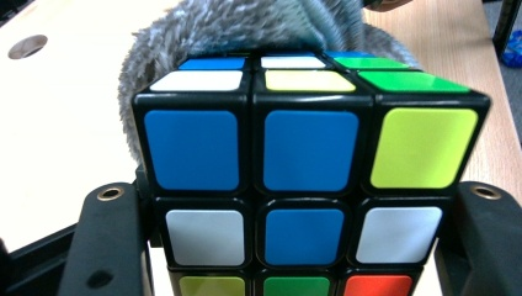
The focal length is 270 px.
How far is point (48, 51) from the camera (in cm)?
32.7
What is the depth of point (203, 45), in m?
0.08
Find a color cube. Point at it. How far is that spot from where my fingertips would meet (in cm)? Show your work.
Where the fingertips would meet: pixel (284, 152), depth ≈ 11.2 cm
Color cube: pixel (307, 146), depth ≈ 5.6 cm
Ahead = object depth − fingertip depth = 5.6 − 11.2 = -5.6 cm
Right of the fingertips ≈ 0.0 cm
Down from the fingertips ≈ -0.2 cm
Total distance = √(ahead² + right² + down²) = √((-5.6)² + 0.0² + (-0.2)²) = 5.6 cm
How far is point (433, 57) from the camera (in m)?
0.24
